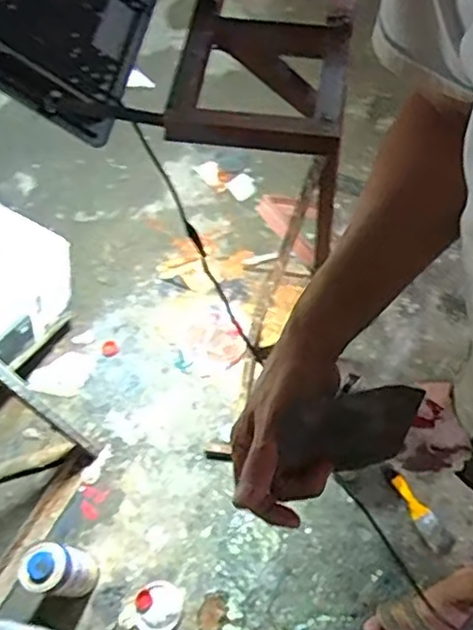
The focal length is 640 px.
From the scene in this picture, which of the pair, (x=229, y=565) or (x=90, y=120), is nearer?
(x=90, y=120)

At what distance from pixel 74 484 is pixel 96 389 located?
21.8 centimetres

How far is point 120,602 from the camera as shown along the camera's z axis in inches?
51.00

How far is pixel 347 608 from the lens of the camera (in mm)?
1237

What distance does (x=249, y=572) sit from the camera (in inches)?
50.78

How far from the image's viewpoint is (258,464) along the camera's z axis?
1.481ft

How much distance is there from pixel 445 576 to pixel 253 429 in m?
0.956

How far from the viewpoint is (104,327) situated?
5.139 ft

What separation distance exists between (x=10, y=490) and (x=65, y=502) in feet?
0.413

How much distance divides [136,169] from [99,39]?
1.065m

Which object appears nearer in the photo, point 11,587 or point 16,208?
point 11,587

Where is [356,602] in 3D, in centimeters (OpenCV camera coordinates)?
(23.1, 55.2, 124.1)

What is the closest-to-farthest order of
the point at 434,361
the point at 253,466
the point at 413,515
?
the point at 253,466, the point at 413,515, the point at 434,361

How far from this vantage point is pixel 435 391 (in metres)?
1.426

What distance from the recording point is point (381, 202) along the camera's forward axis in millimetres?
490

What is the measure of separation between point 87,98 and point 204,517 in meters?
0.936

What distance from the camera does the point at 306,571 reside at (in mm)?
1273

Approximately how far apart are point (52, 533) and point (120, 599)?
194 mm

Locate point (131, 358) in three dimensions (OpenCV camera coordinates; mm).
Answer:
(-244, 100, 1531)

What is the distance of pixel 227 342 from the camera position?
151.1 cm

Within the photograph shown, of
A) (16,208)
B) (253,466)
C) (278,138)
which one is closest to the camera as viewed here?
(253,466)

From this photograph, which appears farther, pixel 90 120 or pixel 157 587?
pixel 157 587

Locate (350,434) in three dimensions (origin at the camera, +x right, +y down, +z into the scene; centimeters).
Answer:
(8.6, 9.0, 48.5)
